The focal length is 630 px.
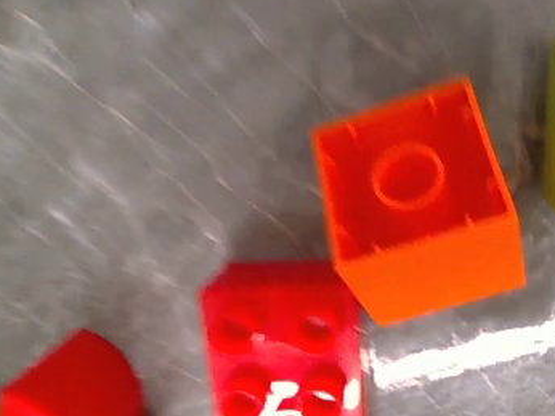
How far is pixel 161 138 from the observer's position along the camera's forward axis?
0.141m

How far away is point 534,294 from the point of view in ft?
0.428

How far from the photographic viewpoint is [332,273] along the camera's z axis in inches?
5.04

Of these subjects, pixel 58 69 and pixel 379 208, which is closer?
pixel 379 208

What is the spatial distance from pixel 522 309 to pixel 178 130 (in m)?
0.084

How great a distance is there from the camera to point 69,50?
14.1cm

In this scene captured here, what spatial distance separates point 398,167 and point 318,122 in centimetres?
2.5

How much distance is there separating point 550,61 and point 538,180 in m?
0.024

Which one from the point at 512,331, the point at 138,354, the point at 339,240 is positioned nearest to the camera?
the point at 339,240

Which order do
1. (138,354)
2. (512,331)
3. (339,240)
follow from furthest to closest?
1. (138,354)
2. (512,331)
3. (339,240)

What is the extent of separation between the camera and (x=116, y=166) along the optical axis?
5.69 inches

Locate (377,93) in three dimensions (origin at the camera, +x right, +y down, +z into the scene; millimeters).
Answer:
(21, -23, 129)

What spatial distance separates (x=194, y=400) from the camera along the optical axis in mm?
154

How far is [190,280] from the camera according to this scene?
0.482ft

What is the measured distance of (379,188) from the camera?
0.113 metres

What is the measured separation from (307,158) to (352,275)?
0.116 ft

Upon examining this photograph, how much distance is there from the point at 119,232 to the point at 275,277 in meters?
0.041

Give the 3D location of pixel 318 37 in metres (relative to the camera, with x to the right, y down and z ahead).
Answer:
(0.009, -0.034, 0.129)

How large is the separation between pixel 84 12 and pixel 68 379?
7.7cm

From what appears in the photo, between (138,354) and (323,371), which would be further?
(138,354)

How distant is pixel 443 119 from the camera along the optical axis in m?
0.115

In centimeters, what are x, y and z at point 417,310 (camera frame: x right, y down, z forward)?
(2.8, 2.0, 12.0)
